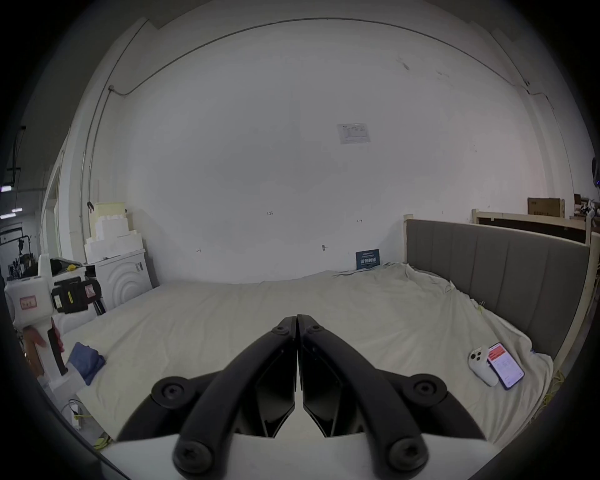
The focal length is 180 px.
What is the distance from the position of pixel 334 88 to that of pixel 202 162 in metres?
1.182

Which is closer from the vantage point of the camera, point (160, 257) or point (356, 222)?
point (356, 222)

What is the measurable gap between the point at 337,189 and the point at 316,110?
626 mm

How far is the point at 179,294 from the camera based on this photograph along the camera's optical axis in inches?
38.95

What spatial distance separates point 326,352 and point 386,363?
46.1 centimetres

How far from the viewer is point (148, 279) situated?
1194 millimetres

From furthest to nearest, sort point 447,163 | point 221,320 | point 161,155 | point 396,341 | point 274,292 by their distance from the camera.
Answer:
point 161,155 → point 447,163 → point 274,292 → point 221,320 → point 396,341

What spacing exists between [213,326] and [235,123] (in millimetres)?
1353

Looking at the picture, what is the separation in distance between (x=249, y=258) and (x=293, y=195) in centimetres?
54.4

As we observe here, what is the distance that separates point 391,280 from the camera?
83.7cm

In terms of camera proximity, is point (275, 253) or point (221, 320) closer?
point (221, 320)

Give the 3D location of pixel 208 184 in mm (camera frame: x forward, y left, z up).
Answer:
(1193, 696, 423)

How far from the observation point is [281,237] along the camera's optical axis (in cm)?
121.4

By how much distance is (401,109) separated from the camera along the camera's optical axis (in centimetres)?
101.7

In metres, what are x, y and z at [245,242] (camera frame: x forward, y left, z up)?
(1.232, 0.390, -0.011)

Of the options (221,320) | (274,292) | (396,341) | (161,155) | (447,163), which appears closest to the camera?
(396,341)

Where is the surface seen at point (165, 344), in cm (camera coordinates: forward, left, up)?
(47.9, 52.4, -40.4)

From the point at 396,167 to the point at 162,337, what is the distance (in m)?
1.682

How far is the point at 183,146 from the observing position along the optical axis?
1.153m

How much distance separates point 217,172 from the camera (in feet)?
3.861

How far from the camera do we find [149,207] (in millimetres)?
1250

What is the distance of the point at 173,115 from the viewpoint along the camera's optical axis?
1.104 metres

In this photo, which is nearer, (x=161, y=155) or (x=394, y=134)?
(x=394, y=134)
